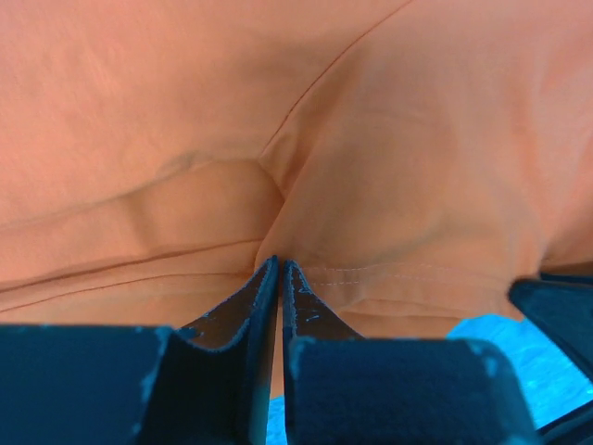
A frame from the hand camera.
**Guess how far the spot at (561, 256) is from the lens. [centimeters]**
That's 19.5 cm.

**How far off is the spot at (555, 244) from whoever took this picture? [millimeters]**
193 mm or so.

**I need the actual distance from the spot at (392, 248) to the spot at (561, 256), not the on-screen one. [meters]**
About 0.108 m apart.

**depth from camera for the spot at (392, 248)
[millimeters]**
Looks like 161 mm.

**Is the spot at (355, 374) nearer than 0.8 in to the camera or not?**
no

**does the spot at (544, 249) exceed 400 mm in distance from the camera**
no

